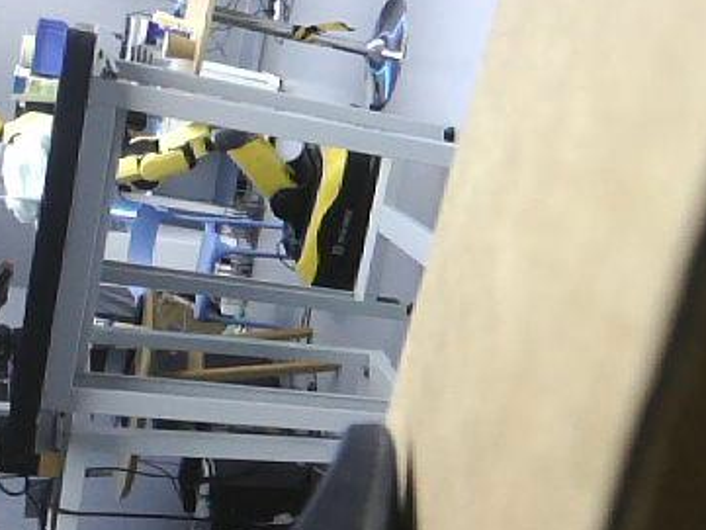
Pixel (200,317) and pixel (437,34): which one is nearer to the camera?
pixel (437,34)
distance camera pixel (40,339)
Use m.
1.76m
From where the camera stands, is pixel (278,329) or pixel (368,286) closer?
pixel (368,286)
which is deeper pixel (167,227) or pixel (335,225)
pixel (167,227)
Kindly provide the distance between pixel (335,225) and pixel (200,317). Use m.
0.78m
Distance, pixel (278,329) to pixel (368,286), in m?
0.68m
